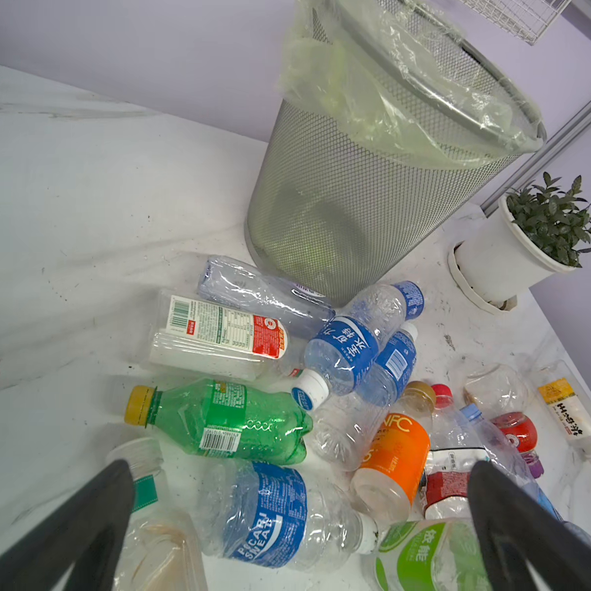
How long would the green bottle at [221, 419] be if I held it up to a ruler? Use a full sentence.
Judging from the image, the green bottle at [221, 419] is about 15.4 cm long.
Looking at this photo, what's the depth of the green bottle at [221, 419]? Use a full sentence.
By my estimate, the green bottle at [221, 419] is 27.7 cm from the camera.
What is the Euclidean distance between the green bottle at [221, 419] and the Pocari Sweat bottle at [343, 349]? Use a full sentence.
The green bottle at [221, 419] and the Pocari Sweat bottle at [343, 349] sit about 12.3 cm from each other.
